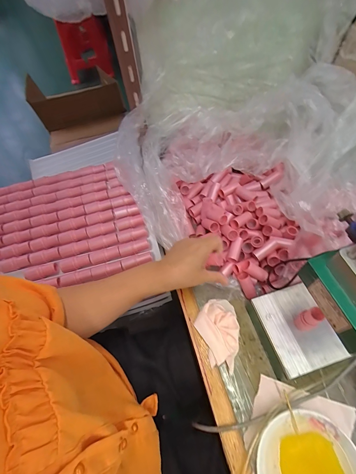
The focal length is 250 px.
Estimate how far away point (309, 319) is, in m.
0.354
